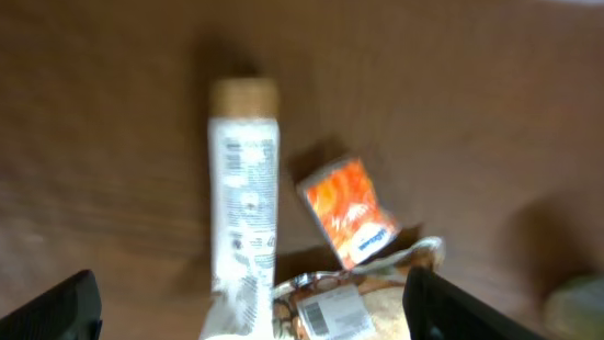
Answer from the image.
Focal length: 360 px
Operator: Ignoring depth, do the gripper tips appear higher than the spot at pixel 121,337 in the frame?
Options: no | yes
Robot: yes
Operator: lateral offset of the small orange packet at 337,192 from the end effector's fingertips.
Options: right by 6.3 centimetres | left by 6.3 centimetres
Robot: right by 6.3 centimetres
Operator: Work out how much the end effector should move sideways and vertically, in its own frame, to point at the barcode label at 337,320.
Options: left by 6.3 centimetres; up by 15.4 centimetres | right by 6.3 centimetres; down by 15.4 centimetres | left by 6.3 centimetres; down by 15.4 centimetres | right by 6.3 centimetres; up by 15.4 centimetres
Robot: right by 6.3 centimetres; down by 15.4 centimetres
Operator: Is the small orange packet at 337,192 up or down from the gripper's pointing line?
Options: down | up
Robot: down
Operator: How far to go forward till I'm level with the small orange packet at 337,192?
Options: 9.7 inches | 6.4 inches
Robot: 6.4 inches
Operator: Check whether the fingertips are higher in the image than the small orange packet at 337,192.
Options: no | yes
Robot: no
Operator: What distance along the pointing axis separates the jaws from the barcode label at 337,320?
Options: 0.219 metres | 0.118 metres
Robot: 0.118 metres
